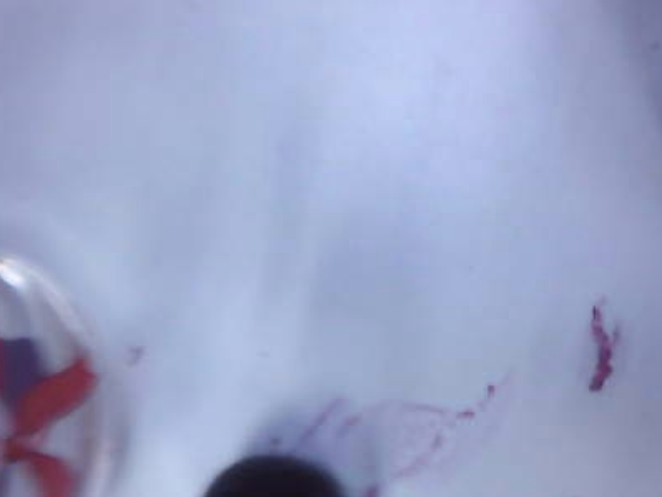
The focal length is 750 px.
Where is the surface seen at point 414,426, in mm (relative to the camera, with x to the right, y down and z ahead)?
(16, 34, 145)

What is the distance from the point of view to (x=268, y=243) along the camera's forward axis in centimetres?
15.2

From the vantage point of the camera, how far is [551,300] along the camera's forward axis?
141 mm

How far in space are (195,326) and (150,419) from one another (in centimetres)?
2.2

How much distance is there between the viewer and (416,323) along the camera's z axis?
0.146 m

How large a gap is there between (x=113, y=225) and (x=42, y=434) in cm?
4.8

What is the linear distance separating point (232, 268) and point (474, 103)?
5.7cm

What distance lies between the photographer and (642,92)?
0.139 metres

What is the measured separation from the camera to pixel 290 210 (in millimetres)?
152

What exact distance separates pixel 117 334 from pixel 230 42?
6.5 cm

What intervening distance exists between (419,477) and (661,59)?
0.088 metres

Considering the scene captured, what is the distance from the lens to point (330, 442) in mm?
148

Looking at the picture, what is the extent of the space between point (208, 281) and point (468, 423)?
5.9 centimetres

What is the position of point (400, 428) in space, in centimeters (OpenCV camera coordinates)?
(1.3, 3.5, 14.6)

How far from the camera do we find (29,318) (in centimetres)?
14.2

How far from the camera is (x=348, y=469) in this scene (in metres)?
0.148

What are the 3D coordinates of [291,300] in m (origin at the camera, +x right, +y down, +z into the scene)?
(-0.008, 0.010, 0.151)

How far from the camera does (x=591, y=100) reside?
0.141 m
